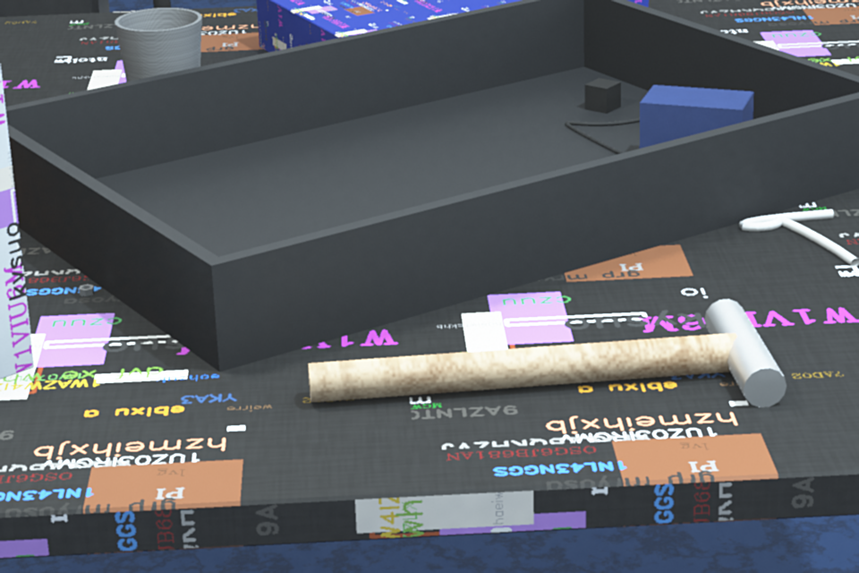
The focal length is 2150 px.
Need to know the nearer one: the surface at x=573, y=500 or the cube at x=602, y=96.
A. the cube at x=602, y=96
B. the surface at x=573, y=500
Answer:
B.
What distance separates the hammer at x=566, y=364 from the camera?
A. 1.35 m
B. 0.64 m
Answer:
A.
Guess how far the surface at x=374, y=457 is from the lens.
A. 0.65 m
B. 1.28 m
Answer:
B.
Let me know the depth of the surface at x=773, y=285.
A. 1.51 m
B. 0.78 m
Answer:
A.
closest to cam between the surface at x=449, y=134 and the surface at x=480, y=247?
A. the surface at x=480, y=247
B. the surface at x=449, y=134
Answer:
A.
